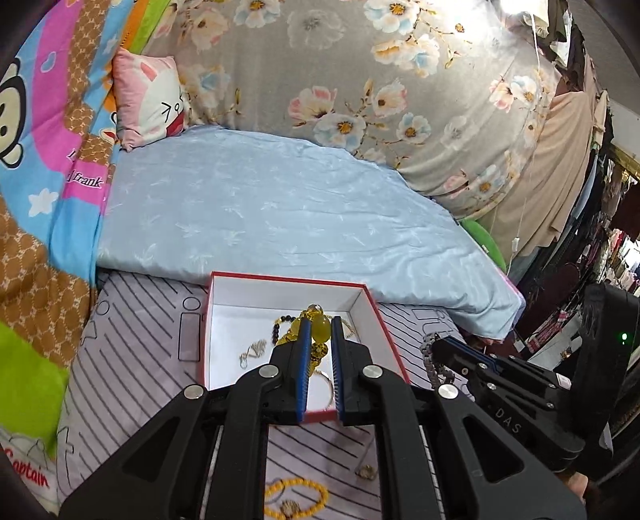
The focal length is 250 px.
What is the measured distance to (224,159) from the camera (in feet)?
2.17

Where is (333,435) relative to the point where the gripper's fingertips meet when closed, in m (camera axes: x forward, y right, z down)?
(0.107, 0.016, 0.173)

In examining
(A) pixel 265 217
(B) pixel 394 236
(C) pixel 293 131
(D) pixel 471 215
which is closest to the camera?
(A) pixel 265 217

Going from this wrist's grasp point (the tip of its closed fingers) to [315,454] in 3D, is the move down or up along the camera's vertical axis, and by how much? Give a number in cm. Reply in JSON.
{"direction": "down", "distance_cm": 18.3}

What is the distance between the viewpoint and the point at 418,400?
0.07m

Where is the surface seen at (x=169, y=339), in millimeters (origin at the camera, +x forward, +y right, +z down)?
(261, -193, 101)

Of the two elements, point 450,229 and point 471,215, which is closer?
point 450,229

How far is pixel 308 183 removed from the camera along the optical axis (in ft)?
2.36

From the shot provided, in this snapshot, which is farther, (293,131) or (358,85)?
(293,131)

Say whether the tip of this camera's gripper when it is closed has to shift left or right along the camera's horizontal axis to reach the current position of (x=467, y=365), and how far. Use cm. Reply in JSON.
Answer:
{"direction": "right", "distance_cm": 10.4}

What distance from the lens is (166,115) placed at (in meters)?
0.61

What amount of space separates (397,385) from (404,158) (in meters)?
1.22

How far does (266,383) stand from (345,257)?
1.354ft

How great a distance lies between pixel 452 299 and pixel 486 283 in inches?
10.26

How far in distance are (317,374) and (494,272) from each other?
2.675ft

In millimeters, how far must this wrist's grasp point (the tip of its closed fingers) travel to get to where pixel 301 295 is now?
230

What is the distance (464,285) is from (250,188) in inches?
23.83

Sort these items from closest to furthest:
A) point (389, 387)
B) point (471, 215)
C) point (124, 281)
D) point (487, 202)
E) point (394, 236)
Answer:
point (389, 387)
point (124, 281)
point (394, 236)
point (487, 202)
point (471, 215)

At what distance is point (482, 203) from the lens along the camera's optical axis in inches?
42.92

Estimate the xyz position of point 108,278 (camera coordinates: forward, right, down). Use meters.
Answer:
(0.278, -0.331, 0.029)

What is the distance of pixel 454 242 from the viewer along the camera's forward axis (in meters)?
0.82

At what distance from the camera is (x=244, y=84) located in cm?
75.8

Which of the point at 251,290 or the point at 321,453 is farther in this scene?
the point at 251,290

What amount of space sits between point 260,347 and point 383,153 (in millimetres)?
1072

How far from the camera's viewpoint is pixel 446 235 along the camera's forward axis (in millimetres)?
850

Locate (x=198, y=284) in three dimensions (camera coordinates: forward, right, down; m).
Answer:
(0.338, -0.183, 0.037)

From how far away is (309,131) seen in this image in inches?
38.49
